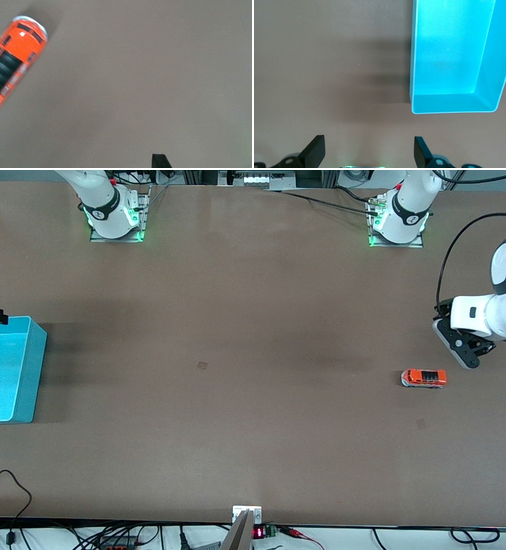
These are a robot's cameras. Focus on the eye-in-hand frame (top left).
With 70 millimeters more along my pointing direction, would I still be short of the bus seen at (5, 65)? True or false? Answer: true
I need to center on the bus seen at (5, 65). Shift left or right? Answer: left
